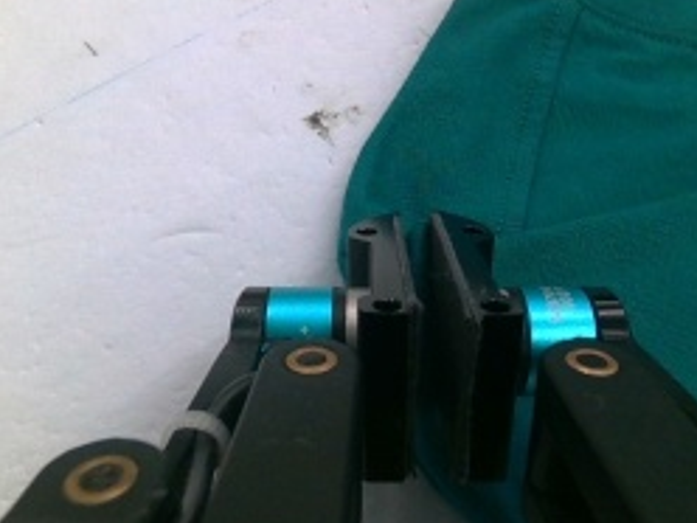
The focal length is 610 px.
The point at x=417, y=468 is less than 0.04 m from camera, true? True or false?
False.
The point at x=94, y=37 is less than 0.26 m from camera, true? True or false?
True.
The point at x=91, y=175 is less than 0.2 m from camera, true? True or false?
True.
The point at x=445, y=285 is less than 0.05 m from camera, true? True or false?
False.
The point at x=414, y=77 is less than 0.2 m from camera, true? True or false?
True.
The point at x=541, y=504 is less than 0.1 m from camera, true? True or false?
True.
